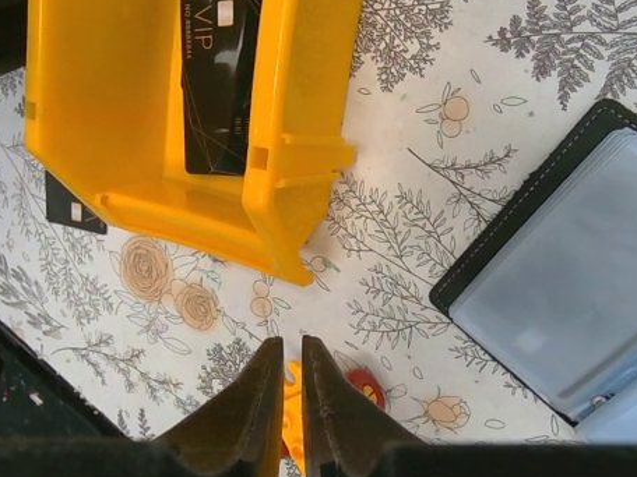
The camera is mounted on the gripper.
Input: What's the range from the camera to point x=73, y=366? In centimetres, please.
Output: 35.8 centimetres
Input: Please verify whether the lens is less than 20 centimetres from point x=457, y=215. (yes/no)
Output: no
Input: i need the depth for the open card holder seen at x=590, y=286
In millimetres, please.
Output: 207 millimetres
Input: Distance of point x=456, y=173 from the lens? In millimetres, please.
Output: 233 millimetres
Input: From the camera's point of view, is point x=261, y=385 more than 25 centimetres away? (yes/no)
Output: no
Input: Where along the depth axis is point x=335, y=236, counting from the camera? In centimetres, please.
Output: 26.1 centimetres
